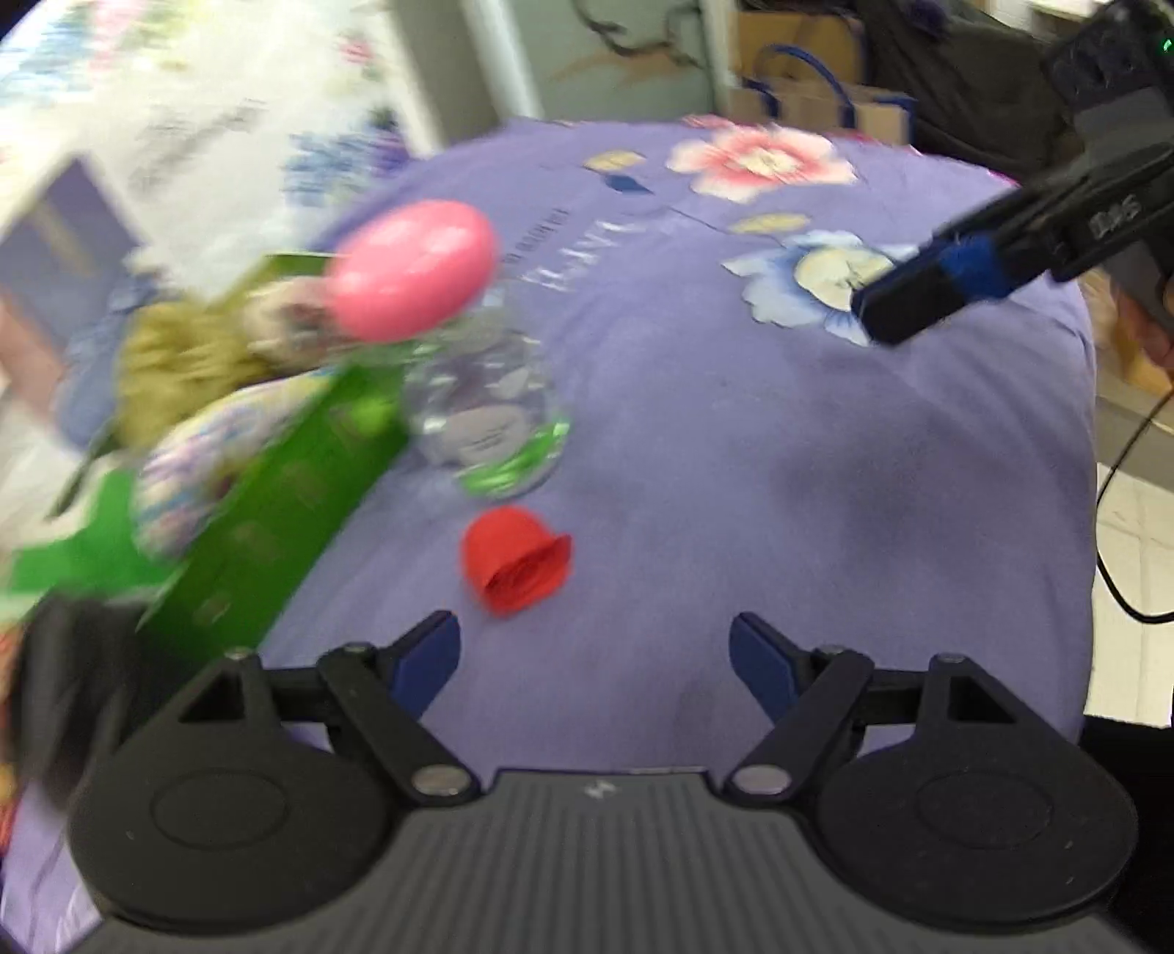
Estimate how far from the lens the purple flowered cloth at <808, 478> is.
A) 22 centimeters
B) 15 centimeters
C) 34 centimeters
A
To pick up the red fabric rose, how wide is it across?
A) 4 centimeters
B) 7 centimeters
A
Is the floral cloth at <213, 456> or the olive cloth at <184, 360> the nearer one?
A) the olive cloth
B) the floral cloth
B
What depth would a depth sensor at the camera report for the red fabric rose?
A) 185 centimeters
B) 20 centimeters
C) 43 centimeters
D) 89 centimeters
B
